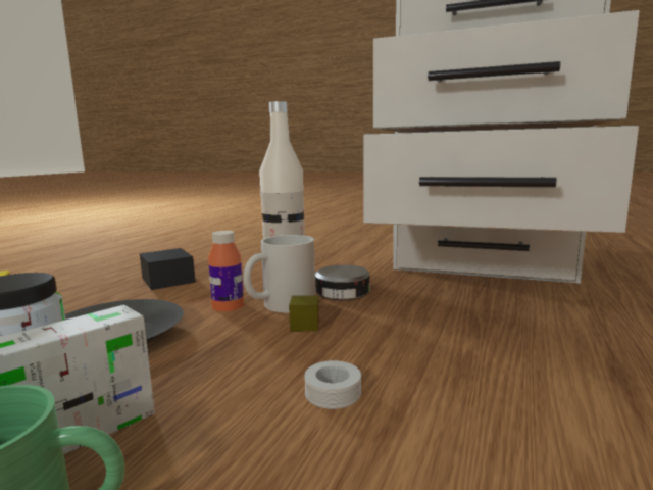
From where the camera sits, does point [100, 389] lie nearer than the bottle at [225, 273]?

yes

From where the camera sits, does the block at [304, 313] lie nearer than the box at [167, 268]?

yes

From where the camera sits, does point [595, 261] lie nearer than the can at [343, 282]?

no

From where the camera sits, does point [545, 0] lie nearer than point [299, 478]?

no

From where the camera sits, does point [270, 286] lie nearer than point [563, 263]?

yes

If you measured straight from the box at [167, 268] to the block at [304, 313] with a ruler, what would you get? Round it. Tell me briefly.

The real-world distance between the box at [167, 268] and the block at [304, 313] is approximately 0.31 meters.

